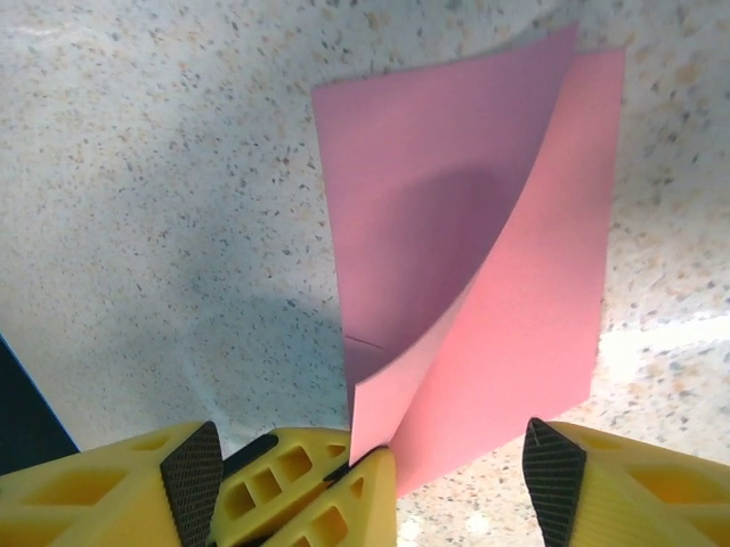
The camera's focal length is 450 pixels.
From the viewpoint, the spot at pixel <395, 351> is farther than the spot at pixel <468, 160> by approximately 50mm.
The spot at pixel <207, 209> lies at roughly 214mm from the camera.
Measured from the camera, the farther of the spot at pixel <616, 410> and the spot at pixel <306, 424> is the spot at pixel <306, 424>.
